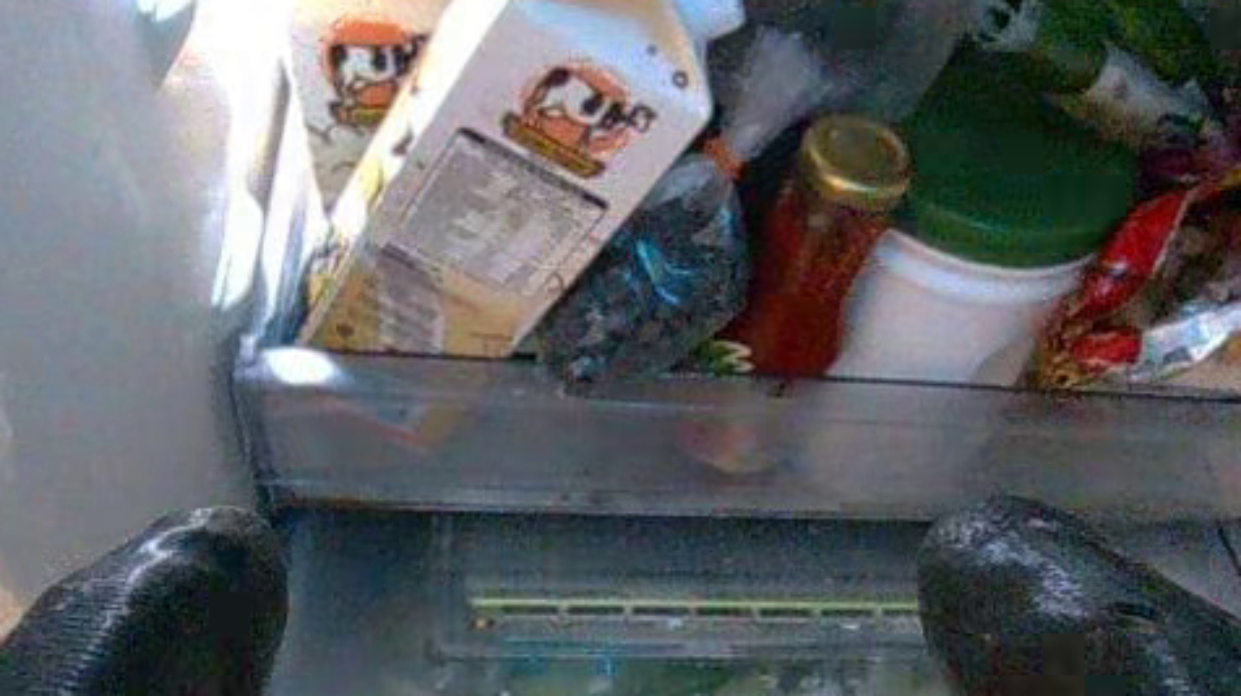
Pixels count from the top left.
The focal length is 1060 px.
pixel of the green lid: (986, 251)
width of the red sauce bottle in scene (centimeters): 3.6
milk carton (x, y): (491, 129)
